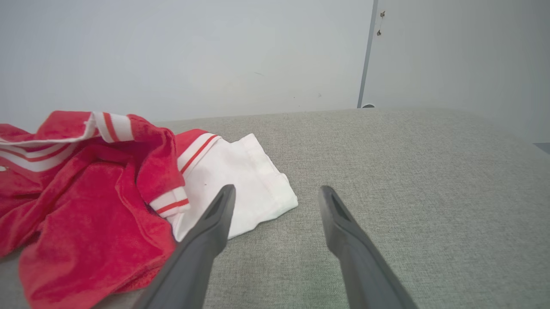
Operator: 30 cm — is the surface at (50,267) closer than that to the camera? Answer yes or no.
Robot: Yes.
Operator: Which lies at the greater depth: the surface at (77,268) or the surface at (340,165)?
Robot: The surface at (340,165) is the more distant one.
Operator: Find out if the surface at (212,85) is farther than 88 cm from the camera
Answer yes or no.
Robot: No.
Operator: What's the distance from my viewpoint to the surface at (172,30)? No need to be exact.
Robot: I'd estimate 46 cm.
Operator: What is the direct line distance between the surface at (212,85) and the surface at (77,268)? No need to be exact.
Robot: I'd say 47 cm.
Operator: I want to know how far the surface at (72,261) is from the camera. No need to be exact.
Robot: 13 cm.
